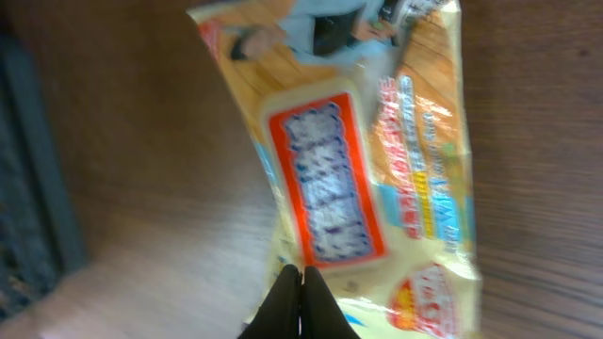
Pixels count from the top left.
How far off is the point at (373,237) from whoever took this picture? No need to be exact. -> about 6 inches
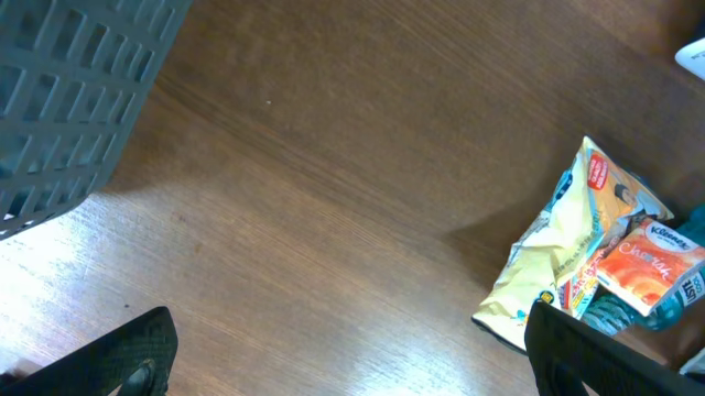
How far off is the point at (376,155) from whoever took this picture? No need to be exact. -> about 14 inches
